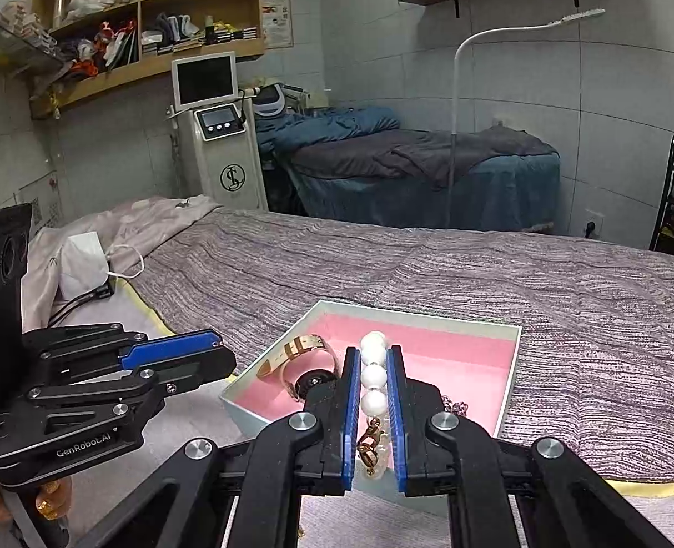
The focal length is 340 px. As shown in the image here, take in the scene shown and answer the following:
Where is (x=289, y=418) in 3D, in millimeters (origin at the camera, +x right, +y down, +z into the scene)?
(-13, 37, 83)

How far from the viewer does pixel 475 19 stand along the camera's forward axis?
121.6 cm

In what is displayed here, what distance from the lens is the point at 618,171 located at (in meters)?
0.924

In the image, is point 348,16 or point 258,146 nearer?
point 258,146

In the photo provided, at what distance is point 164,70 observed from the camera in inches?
55.73

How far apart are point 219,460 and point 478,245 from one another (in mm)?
482

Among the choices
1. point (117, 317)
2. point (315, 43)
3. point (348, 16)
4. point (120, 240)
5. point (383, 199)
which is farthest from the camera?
point (315, 43)

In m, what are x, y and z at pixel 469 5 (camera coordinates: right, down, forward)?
(0.612, -1.342, 1.204)

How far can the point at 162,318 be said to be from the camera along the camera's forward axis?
17.18 inches

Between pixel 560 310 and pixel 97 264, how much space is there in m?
0.678

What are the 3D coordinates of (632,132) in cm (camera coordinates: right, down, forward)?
(105.9, -52.1, 80.8)

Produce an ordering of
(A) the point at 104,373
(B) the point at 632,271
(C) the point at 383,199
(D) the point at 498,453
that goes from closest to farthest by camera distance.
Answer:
(D) the point at 498,453
(A) the point at 104,373
(B) the point at 632,271
(C) the point at 383,199

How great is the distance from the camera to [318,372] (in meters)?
0.308

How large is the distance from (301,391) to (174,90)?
1.734 m

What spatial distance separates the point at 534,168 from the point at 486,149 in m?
0.191

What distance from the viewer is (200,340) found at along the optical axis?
0.179 meters

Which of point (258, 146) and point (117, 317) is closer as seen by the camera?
point (117, 317)

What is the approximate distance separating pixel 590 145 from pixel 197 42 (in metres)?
1.984

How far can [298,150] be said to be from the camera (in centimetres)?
173.2

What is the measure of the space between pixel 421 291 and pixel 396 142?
3.204 feet

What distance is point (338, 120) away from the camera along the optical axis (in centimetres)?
183.9

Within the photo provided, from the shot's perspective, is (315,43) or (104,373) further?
(315,43)

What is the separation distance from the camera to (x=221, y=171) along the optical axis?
155.9cm
